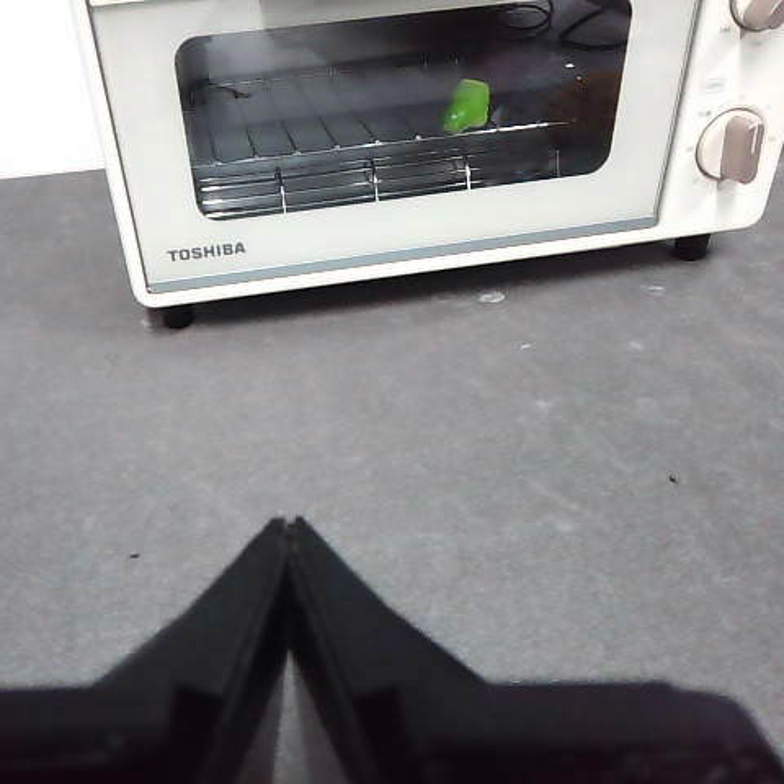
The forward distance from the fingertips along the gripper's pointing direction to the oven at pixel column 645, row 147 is 31 cm.
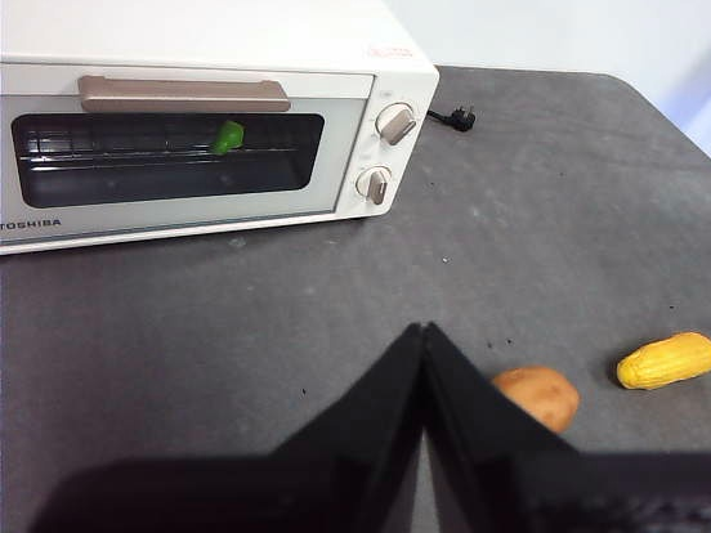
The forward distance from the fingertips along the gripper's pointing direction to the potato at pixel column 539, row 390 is 30 cm.
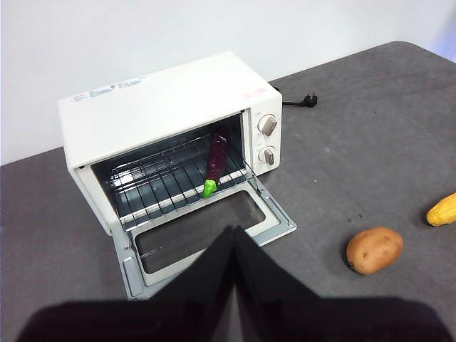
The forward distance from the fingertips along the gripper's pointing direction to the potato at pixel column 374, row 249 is 32 cm.
